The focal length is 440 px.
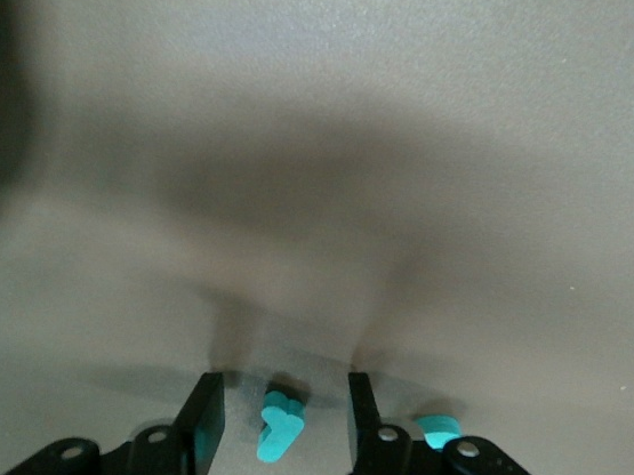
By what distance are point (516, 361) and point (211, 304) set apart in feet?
0.35

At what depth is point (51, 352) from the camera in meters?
0.15

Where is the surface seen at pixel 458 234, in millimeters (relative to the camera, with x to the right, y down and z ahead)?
(44, -1, 137)

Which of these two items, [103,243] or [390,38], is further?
[103,243]

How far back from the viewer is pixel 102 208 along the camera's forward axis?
133 mm

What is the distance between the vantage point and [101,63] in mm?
118

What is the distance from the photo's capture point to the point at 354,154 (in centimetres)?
12.8

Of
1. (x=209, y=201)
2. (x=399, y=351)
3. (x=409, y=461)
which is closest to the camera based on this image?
(x=409, y=461)

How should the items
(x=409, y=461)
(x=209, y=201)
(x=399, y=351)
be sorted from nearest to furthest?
1. (x=409, y=461)
2. (x=209, y=201)
3. (x=399, y=351)

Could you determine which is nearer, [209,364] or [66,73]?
[66,73]

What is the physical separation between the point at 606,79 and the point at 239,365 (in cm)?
14.2

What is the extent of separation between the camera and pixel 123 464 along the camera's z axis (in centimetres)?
11.1

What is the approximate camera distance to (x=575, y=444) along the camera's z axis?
169 mm

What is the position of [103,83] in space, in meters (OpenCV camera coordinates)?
(-0.059, -0.042, 0.120)

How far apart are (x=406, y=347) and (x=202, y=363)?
71 millimetres

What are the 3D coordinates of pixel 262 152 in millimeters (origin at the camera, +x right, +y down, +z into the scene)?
(-16, -25, 127)

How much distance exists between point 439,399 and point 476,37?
0.12 metres

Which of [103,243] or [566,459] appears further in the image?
[566,459]

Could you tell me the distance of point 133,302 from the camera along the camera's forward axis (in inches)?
5.73

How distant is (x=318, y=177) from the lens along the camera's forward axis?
130 millimetres

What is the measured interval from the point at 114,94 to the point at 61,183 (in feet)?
0.11

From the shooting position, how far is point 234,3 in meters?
0.11

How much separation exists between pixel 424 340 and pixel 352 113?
8.0cm
